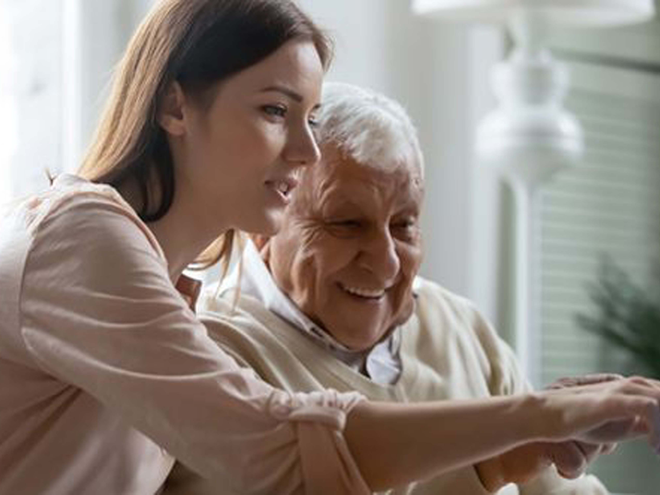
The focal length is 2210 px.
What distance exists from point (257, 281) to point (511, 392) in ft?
1.13

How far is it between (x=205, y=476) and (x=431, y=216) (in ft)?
11.9

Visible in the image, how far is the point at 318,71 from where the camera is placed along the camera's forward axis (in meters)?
2.06

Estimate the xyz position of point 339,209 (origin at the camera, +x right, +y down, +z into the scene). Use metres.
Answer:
(0.01, -0.04, 2.40)

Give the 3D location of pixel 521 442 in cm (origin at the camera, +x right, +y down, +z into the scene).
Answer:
(15, 16, 178)

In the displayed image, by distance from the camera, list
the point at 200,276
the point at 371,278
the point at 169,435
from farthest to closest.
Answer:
the point at 200,276 > the point at 371,278 > the point at 169,435

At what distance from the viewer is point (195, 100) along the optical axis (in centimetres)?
199

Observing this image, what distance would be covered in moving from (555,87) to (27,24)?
147 centimetres

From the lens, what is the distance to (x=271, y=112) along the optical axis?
1.99m

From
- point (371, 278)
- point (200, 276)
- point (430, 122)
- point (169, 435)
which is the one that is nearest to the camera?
point (169, 435)

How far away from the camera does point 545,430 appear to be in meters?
1.75

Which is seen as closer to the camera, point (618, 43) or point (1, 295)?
point (1, 295)

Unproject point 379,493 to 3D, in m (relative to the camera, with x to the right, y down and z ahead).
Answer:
(0.05, 0.24, 2.15)

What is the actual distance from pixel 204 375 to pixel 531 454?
50 centimetres

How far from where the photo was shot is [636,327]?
5.80 m

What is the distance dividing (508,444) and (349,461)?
0.13m

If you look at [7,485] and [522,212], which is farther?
[522,212]

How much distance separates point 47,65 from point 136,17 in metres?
0.21

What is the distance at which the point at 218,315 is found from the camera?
2.42 m

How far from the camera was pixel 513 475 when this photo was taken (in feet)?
7.41

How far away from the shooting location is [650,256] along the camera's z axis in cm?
635

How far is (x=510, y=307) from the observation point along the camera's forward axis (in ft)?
18.7

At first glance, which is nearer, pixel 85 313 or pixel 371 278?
pixel 85 313
